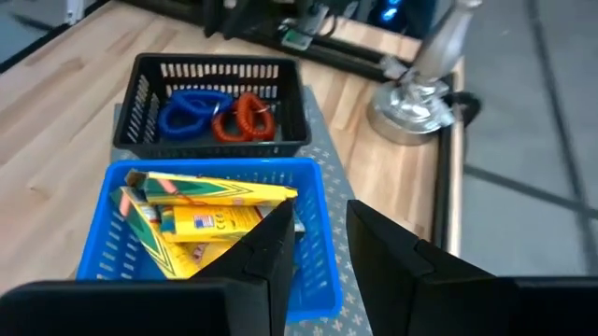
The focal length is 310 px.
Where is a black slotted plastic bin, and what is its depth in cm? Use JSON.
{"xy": [166, 73], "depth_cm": 30.8}
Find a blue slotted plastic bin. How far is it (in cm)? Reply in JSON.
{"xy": [115, 259], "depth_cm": 20.8}
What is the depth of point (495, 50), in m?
2.491
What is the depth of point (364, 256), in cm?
8.9
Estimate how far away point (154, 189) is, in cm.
20.4
